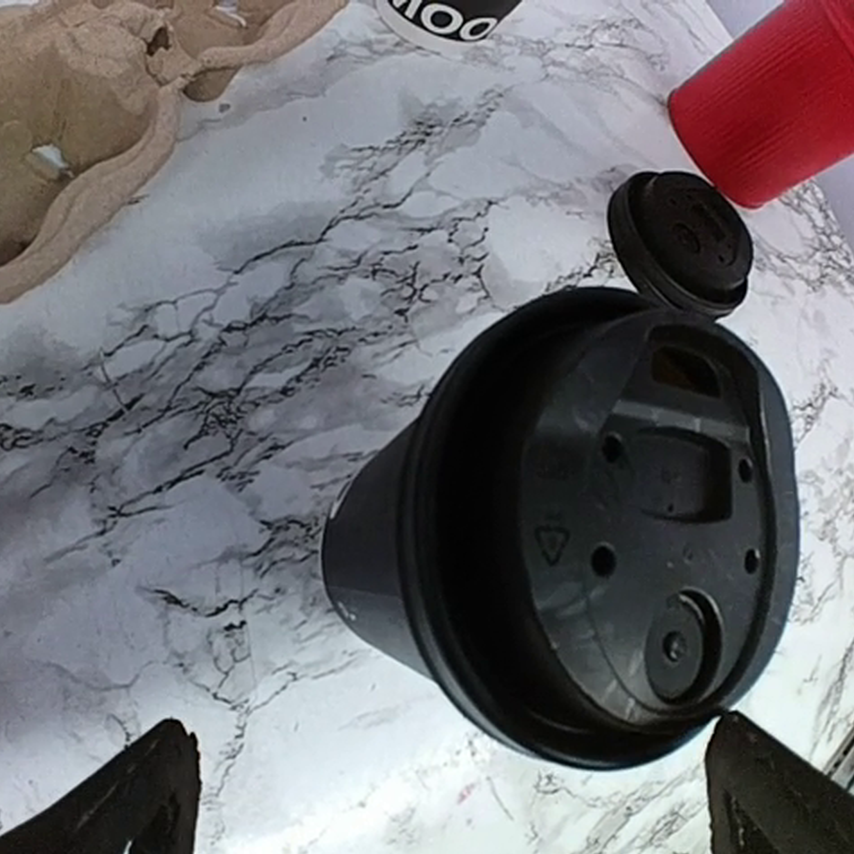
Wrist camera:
Query: Tell me the x, y, z offset in m from the gripper's fingertips to the black lid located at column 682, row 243, along camera axes x right, y down, z forward.
Result: (0.116, -0.151, 0.180)
